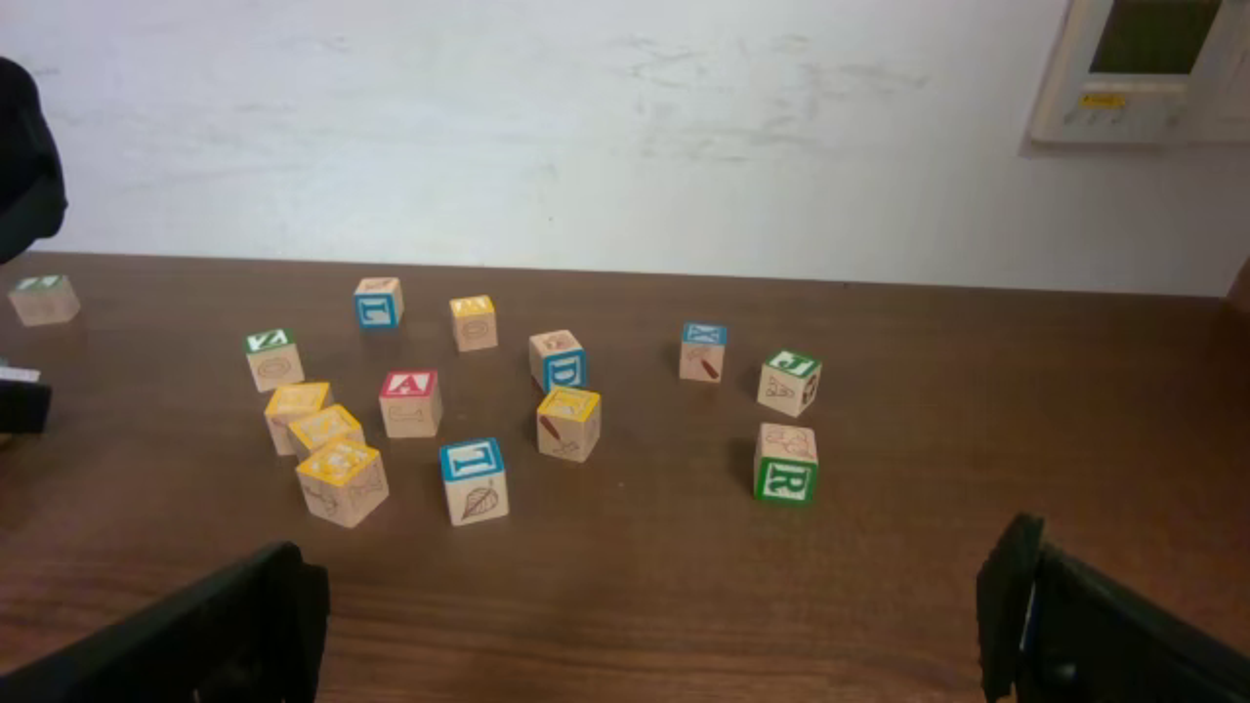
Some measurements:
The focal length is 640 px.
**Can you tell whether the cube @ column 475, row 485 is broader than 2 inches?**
No

